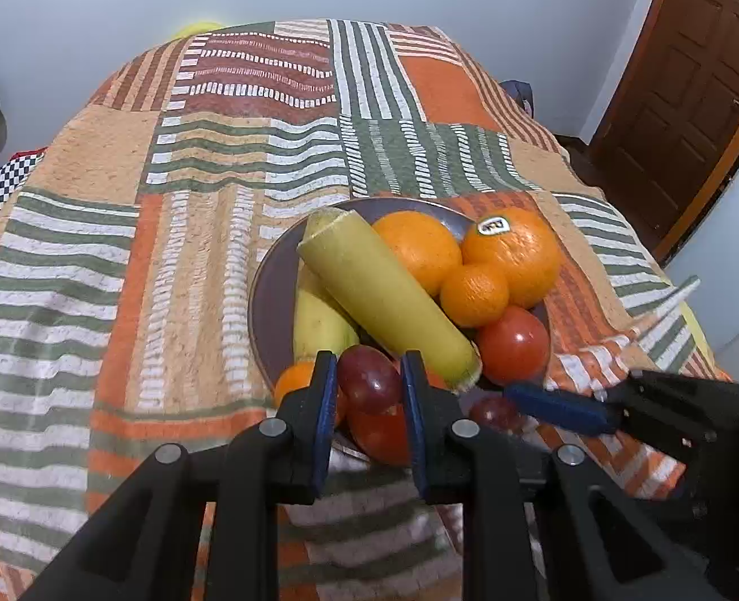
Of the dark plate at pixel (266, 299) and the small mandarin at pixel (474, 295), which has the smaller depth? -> the small mandarin
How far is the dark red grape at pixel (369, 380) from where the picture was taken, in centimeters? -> roughly 11.6cm
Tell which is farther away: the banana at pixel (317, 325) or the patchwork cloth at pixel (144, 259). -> the patchwork cloth
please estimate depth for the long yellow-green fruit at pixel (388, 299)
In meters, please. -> roughly 0.164m
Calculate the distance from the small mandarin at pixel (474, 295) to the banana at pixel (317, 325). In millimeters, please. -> roughly 81mm
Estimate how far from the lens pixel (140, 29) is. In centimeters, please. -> roughly 67.0cm
